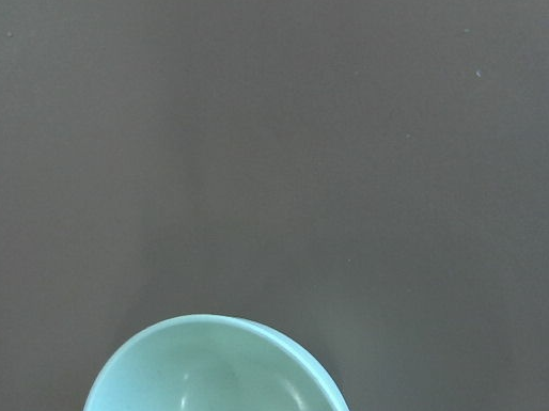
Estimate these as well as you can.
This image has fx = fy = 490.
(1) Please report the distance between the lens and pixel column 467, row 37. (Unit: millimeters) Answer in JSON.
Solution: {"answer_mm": 233}
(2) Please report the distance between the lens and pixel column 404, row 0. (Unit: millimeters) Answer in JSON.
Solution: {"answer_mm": 245}
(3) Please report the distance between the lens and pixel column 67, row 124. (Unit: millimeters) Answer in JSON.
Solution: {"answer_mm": 313}
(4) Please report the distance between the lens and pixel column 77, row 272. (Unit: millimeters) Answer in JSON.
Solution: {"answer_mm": 305}
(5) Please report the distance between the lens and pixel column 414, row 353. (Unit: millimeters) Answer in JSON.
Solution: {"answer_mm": 235}
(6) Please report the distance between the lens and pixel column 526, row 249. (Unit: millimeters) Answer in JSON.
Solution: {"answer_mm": 220}
